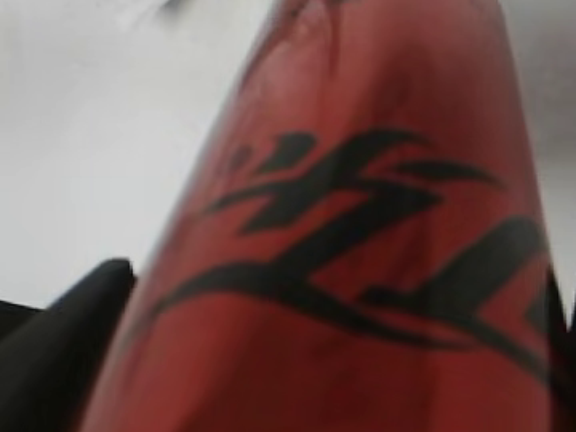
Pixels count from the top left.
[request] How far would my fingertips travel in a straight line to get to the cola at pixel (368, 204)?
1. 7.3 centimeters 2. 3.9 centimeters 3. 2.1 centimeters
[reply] 2.
